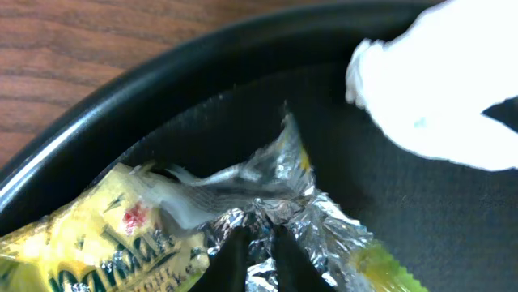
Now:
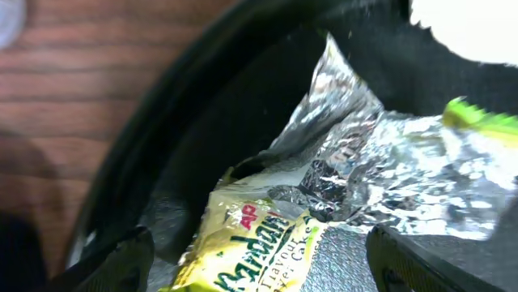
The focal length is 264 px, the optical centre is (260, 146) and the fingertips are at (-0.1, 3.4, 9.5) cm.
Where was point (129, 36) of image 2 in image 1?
[54, 70]
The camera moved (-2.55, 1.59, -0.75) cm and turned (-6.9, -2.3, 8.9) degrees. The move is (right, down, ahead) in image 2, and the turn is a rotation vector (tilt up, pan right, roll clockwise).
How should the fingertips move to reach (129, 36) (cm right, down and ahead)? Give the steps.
Same point in image 1: (54, 70)
Lens distortion: small
Corrected for the turn = (54, 70) rotated by (6.9, 2.3, -8.9) degrees = (52, 70)
Parallax in x = 52 - 129 = -77 px
Pixels from centre = 52 - 260 = -208 px
Depth = (focal length × move right - pixels from centre × move ahead) / parallax = (264 × (-2.55) - (-208) × (-0.75)) / (-77) = (-673.2 - 156) / (-77) = -829.2 / (-77) = 10.8 cm
Right of the camera = (x - centre x) × depth / focal length = (129 - 260) × 10.8 / 264 = -5.4 cm
Down from the camera = (y - centre y) × depth / focal length = (36 - 146) × 10.8 / 264 = -4.5 cm
Offset = (right, down, depth) - fingertips = (-5.4, -4.5, 10.8) - (-0.1, 3.4, 9.5) = (-5.3, -7.9, 1.3) cm
Between the fingers? no
